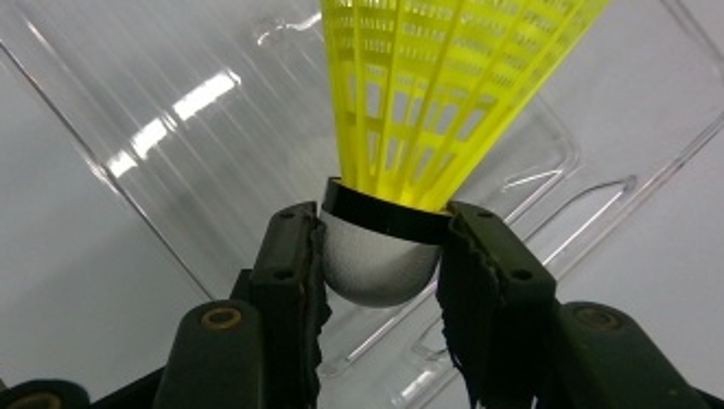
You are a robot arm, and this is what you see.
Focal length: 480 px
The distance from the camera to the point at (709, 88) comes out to 23.1cm.
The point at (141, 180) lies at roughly 17.9cm from the camera.
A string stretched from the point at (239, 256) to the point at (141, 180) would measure 4.8cm.
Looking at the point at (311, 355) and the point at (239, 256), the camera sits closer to the point at (311, 355).
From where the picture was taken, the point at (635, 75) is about 22.5cm away.
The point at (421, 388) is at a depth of 19.3cm.
